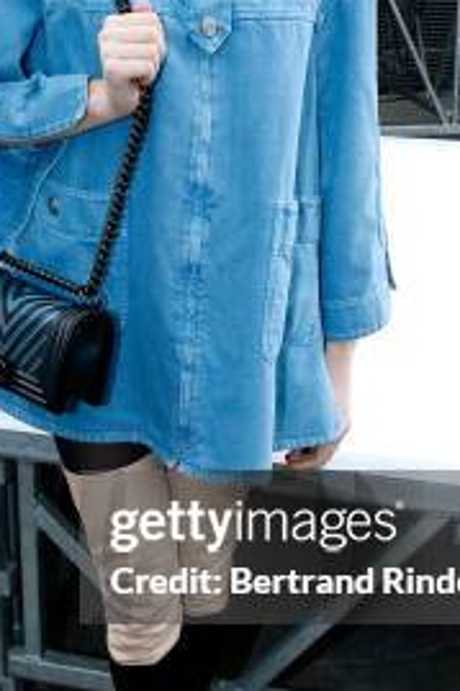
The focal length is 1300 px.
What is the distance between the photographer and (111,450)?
1.70 m

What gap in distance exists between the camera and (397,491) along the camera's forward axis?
202 cm

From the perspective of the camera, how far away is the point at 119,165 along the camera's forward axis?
5.09ft

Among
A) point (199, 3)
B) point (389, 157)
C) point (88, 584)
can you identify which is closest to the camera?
point (199, 3)

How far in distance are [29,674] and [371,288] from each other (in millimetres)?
1124

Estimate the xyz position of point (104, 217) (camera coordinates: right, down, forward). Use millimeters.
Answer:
(-153, -156, 1573)

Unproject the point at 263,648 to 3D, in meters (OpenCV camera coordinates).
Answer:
(0.06, 0.54, 2.36)

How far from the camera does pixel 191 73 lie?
151 cm

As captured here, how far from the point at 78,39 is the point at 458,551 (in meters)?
1.63

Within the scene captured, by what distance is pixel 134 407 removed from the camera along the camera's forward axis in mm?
1661

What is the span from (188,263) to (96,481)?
0.34 m

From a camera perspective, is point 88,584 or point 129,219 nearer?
point 129,219

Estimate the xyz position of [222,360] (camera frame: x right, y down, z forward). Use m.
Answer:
(-0.01, 0.02, 1.58)

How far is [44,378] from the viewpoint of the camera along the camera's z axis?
1.53 m

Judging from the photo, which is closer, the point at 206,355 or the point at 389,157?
the point at 206,355

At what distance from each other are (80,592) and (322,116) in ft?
4.36

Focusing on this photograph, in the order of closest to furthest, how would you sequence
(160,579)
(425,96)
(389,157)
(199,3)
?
(199,3), (160,579), (389,157), (425,96)

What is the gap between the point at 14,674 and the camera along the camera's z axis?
241 centimetres

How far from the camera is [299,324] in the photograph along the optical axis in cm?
162

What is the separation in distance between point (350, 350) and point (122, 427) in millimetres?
322

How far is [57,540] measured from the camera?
2.27 m

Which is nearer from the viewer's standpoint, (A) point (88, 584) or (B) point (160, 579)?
(B) point (160, 579)

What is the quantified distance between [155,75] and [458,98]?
601 cm
